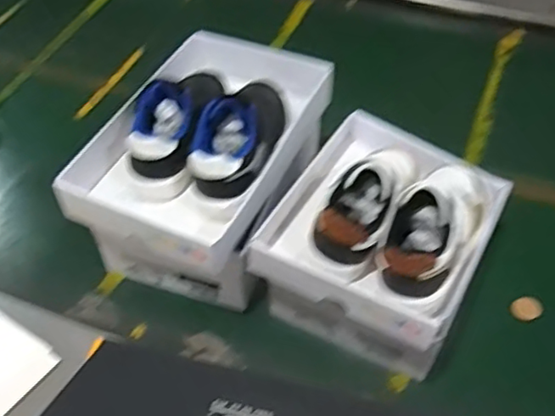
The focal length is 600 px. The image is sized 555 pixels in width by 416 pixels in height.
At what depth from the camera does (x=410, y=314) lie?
1.756ft

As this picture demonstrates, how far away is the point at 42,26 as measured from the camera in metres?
1.105

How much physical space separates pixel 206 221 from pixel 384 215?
180 millimetres

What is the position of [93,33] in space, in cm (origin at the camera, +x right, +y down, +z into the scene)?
(-32.3, -29.7, 108.1)

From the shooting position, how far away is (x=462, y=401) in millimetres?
610

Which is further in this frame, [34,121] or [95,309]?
[34,121]

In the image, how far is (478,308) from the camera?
2.208ft

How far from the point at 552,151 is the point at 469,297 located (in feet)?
0.924

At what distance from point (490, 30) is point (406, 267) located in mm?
663

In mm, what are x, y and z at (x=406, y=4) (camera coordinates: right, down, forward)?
(221, -342, 1095)

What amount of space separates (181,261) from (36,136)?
43.9cm

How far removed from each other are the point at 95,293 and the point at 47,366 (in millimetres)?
116

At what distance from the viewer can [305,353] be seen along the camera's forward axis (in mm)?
627

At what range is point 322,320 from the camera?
2.072 ft

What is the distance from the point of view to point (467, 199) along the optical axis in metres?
0.610

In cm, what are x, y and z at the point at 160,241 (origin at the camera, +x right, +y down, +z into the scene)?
(-11.5, 3.5, 58.2)

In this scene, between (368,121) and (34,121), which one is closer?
(368,121)

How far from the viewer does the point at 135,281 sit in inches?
28.02

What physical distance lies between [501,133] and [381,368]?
1.353 ft

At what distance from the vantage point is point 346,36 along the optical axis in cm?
105.8
